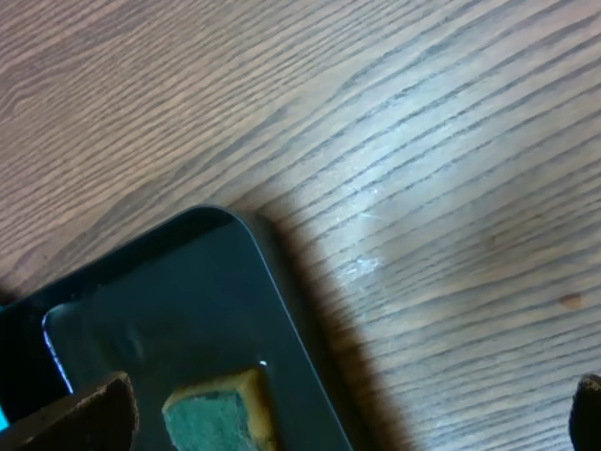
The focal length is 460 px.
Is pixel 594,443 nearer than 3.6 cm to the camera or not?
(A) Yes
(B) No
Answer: B
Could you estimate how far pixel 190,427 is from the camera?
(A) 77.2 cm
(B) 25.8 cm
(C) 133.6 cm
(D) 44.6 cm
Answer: B
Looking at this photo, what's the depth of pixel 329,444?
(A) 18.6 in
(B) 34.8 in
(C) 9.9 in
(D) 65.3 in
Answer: C
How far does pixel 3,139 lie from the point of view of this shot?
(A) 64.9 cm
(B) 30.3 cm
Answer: B
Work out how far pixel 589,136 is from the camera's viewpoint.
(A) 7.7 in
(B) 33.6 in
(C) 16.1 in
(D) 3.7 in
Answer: A
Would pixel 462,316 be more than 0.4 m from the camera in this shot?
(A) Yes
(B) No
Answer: B
